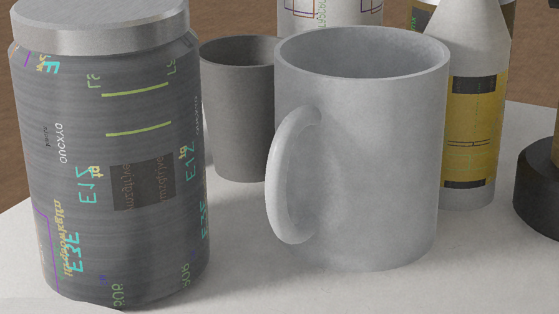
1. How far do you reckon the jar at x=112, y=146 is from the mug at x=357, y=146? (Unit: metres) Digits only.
0.117
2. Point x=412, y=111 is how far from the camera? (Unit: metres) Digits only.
0.403
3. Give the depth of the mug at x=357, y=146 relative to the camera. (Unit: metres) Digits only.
0.405
